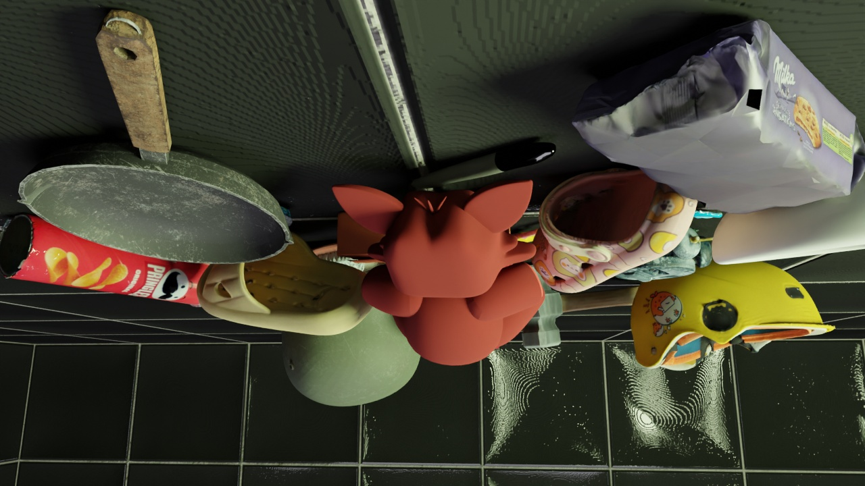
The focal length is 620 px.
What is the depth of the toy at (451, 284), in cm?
53.3
